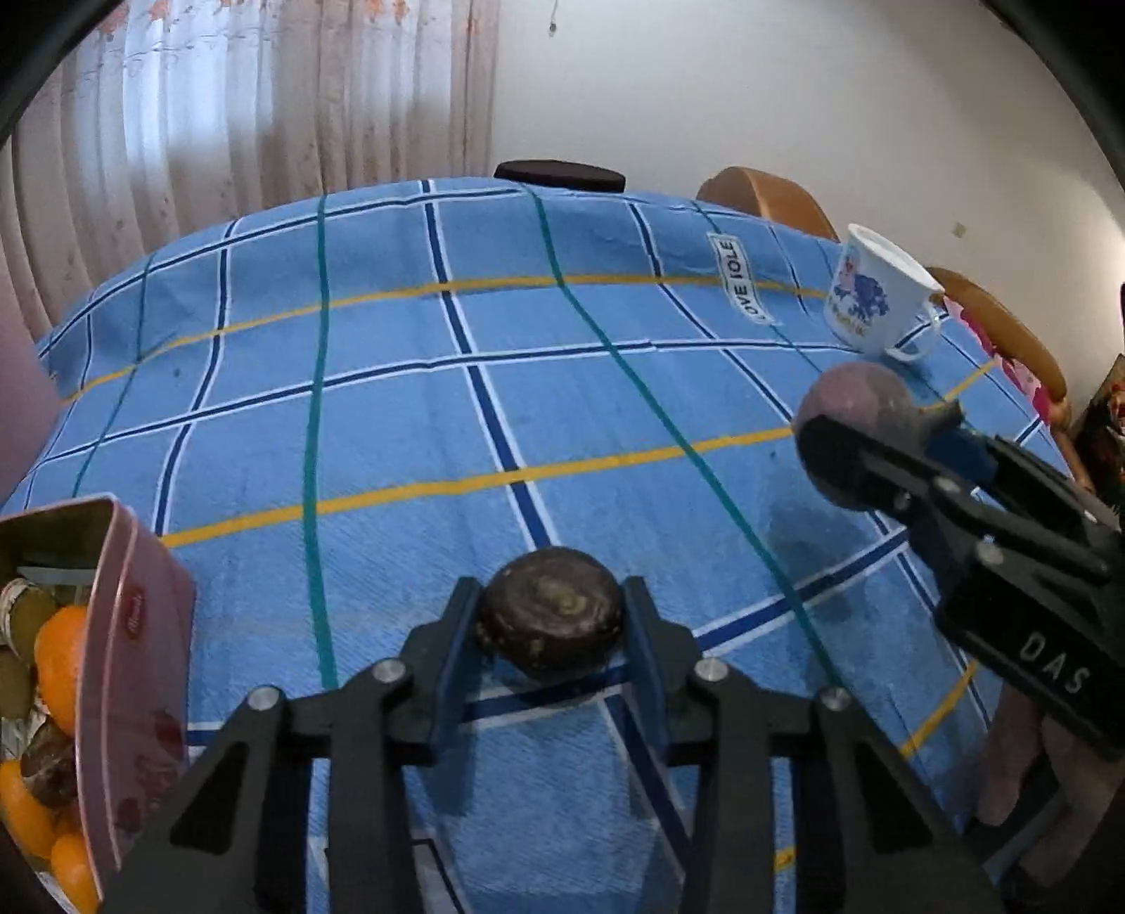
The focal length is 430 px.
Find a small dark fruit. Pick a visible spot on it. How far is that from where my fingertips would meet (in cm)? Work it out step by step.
Where the fingertips would meet: at (549, 593), depth: about 13.1 cm
Small dark fruit: at (553, 617), depth: about 10.2 cm
Ahead = object depth - fingertip depth = 10.2 - 13.1 = -2.9 cm
Right of the fingertips: about 0.1 cm
Down from the fingertips: about -0.1 cm
Distance = sqrt(ahead^2 + right^2 + down^2) = sqrt((-2.9)^2 + 0.1^2 + (-0.1)^2) = 2.9 cm
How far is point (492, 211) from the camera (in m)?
0.253
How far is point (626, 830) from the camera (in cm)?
8.6
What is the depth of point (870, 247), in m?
0.236
